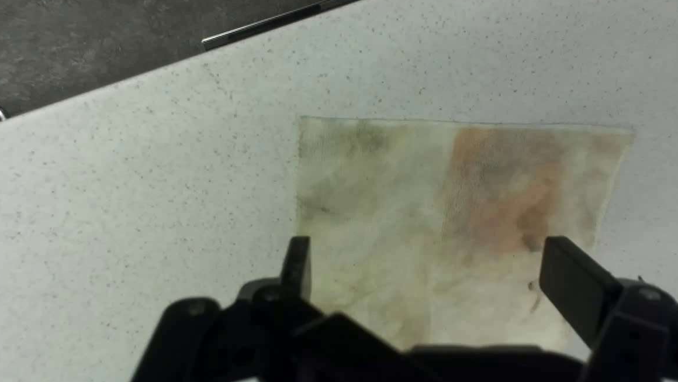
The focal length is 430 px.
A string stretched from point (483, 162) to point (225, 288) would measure 236mm.
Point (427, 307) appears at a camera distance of 396mm.
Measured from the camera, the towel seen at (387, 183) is 344mm away.
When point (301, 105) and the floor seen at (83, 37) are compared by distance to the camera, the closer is point (301, 105).
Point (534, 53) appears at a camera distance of 330mm.
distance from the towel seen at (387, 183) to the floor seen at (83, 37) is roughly 1051mm
